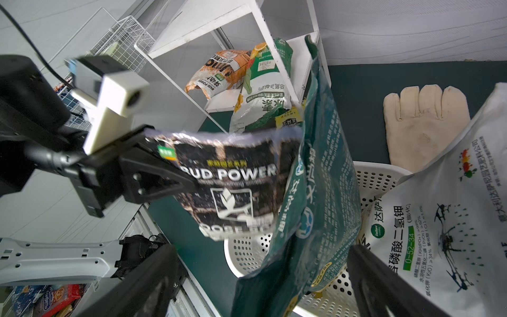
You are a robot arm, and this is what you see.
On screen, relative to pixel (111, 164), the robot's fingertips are lower.
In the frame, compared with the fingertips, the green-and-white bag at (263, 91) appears higher.
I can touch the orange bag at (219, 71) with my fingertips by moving 93 millimetres to the left, 66 millimetres up and 379 millimetres forward.
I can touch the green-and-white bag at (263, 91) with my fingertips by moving 8 millimetres to the right, 36 millimetres up and 309 millimetres forward.
